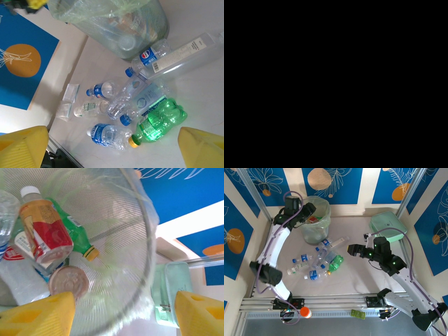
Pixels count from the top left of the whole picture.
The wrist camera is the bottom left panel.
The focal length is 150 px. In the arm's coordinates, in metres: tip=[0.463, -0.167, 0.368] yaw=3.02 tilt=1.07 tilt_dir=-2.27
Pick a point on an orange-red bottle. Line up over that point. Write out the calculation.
Orange-red bottle: at (46, 229)
Where the gripper would land: (13, 302)
Error right in the picture ~ -0.010 m, ignoring height (the point only appears right of the landing spot because of the viewpoint)
Error up in the picture ~ 0.103 m
Picture right, in the arm's axes = (cos(yaw), sin(yaw)) = (cos(3.02), sin(3.02)) = (-0.993, 0.121)
Picture up, in the arm's axes = (-sin(yaw), cos(yaw)) = (-0.121, -0.993)
Move = error right * picture right + error up * picture up = -0.010 * (-0.993, 0.121) + 0.103 * (-0.121, -0.993) = (-0.003, -0.103) m
Target = tip + move = (0.463, -0.167) + (-0.003, -0.103) = (0.460, -0.270) m
Length of the move = sqrt((-0.003)**2 + (-0.103)**2) = 0.103 m
Lined up to begin with (within 0.02 m)? 0.103 >= 0.02, so no
